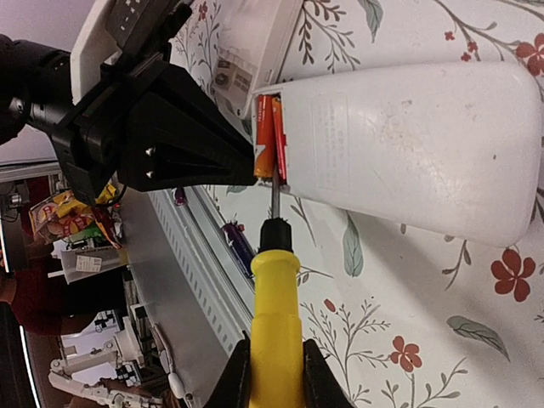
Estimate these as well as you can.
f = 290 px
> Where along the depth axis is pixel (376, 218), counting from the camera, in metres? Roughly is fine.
The depth is 0.12 metres.
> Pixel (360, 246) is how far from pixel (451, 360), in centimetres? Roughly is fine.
That's roughly 7 centimetres.
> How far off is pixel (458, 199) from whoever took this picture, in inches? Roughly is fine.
Approximately 3 inches.
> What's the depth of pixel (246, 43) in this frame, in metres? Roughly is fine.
Roughly 0.14 metres from the viewpoint.
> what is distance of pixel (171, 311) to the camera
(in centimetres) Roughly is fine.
It's about 41 centimetres away.
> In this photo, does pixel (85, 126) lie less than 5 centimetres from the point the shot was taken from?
Nope.
